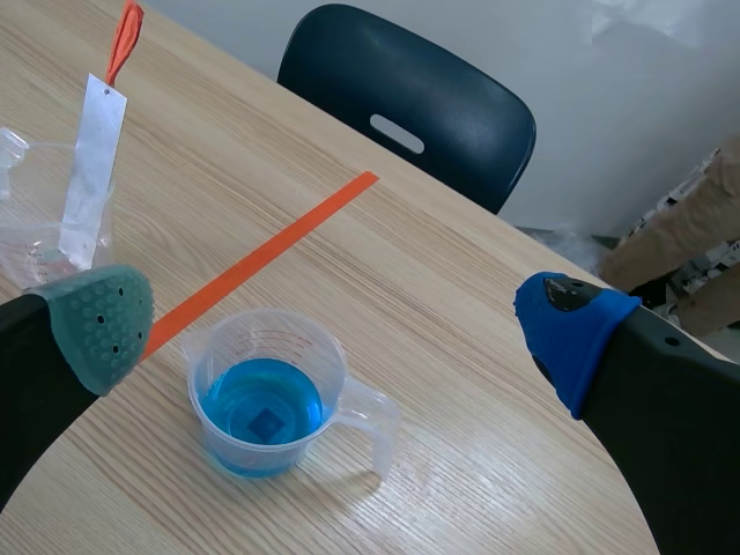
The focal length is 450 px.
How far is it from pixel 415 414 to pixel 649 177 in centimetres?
153.7

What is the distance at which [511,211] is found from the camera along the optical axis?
1.600 metres

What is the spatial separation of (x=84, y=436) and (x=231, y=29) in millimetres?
1004

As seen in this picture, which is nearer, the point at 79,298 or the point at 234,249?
the point at 79,298

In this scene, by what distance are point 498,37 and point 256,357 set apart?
1.104 meters

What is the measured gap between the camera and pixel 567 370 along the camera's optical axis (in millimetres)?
94

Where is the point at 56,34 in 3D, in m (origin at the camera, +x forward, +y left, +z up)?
(0.570, 0.411, 0.308)

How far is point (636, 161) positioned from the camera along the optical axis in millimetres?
1476

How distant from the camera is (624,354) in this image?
0.265ft

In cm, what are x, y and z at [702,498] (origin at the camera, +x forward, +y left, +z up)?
(6.7, -4.9, -3.4)

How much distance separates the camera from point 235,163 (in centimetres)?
50.5

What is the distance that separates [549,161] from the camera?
4.762 ft

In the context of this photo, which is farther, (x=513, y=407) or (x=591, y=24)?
(x=591, y=24)

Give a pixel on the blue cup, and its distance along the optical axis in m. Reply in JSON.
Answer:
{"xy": [274, 394], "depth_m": 0.329}

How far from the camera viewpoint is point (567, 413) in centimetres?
40.9

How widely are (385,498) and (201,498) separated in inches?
4.87

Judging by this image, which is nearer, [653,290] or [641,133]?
[641,133]

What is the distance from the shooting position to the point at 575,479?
1.210ft
